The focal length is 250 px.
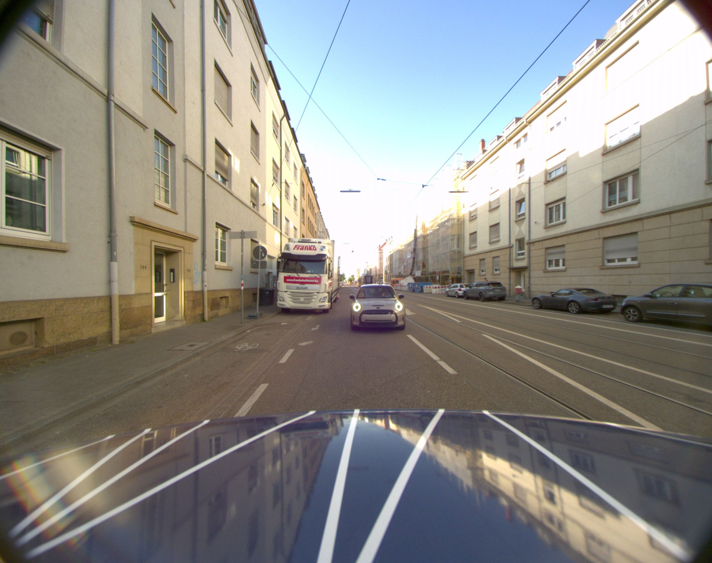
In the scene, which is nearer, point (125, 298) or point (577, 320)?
point (125, 298)

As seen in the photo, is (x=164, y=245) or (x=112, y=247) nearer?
(x=112, y=247)

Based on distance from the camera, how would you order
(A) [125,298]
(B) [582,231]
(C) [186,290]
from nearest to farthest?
(A) [125,298] → (C) [186,290] → (B) [582,231]

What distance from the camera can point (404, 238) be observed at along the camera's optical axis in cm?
5481

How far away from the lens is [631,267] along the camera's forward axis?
42.3 ft

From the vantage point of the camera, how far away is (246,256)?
13.1 metres

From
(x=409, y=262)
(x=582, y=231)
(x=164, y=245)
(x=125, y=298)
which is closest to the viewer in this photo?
(x=125, y=298)

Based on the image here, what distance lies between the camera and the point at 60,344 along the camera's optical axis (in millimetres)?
4562

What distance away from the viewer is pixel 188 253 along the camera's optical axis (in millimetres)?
8287

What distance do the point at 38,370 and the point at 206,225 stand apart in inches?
248

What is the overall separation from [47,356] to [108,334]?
3.40 feet

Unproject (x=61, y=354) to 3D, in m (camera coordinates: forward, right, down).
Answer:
(4.58, -5.43, 1.28)

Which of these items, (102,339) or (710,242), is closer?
(102,339)

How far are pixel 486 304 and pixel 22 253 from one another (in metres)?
20.6

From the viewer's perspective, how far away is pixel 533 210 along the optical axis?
19.8 meters

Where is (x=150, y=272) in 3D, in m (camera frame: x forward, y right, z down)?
(6.71, -5.55, -0.33)

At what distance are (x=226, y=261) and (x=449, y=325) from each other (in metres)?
9.90

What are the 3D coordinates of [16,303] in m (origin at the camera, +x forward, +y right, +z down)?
(4.00, -5.46, 0.30)

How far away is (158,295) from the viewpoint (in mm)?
8159

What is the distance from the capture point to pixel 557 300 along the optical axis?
13.0 metres

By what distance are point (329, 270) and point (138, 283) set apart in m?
7.44

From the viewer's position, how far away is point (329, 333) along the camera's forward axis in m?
8.23

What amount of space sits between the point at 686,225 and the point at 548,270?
25.1ft
